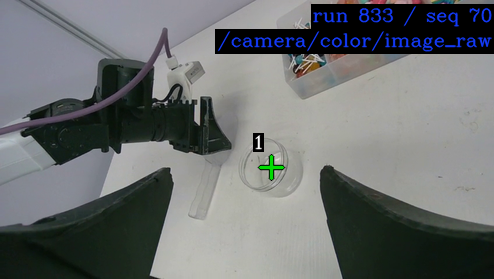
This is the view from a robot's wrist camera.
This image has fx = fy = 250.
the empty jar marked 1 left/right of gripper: Right.
